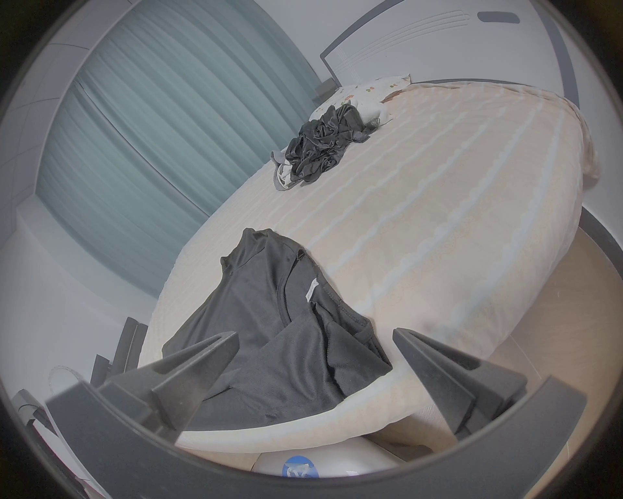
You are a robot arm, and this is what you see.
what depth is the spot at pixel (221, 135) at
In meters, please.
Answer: 1.213 m.
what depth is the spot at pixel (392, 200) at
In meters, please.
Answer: 0.248 m.
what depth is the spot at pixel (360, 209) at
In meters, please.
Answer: 0.282 m.
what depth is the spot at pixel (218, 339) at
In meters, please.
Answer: 0.073 m.
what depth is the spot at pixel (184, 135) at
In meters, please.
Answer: 1.090 m.
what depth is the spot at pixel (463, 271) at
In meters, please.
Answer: 0.134 m.
